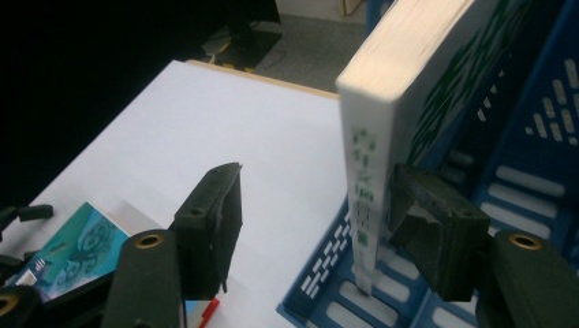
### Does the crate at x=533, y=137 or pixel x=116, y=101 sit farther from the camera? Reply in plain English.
Ranking the crate at x=533, y=137 and pixel x=116, y=101 by depth, the farther comes out as pixel x=116, y=101.

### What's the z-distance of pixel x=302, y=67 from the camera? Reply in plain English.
The camera depth at pixel x=302, y=67 is 152 cm.

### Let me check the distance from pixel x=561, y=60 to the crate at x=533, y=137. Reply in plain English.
distance from pixel x=561, y=60 to the crate at x=533, y=137 is roughly 9 cm

